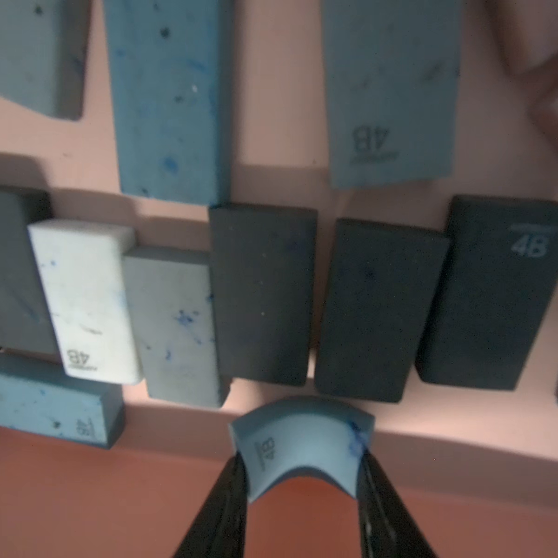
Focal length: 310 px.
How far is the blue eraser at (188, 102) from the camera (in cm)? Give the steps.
True size: about 2.5 cm
Endpoints: (112, 102), (231, 102)
Size in pixels = 231 - 112 = 119 px
Depth = focal length * true size / size in pixels = 310 * 2.5 / 119 = 6.5 cm
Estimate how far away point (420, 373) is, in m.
0.084
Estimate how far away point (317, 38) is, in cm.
6.7
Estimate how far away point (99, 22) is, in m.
0.070
